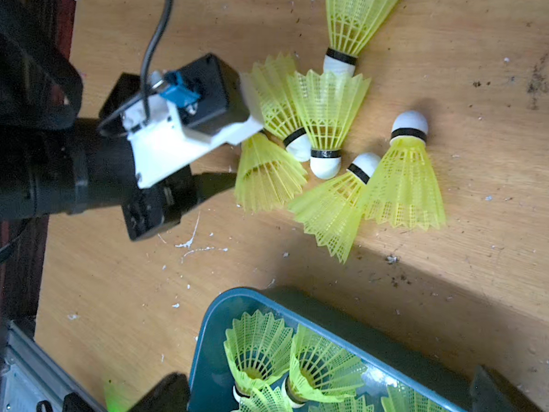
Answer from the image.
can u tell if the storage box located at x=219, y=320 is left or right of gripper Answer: left
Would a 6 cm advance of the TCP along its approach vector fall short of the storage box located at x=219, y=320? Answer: yep
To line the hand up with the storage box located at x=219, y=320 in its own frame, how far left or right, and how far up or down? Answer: 8.6 cm to the left / 10.6 cm down
